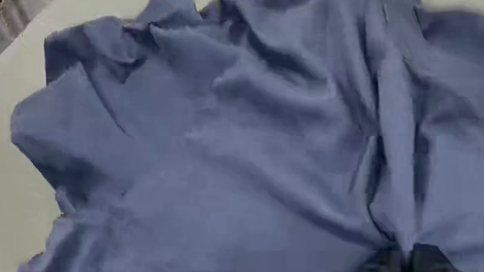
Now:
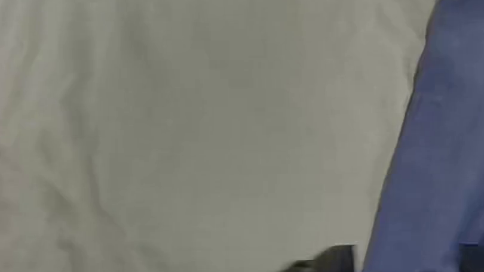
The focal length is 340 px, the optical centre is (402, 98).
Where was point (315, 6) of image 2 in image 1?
out of view
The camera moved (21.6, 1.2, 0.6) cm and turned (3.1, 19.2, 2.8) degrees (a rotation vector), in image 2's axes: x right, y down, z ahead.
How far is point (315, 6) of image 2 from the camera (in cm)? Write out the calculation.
In image 1: out of view, so can't triangulate
Depth: about 27.3 cm
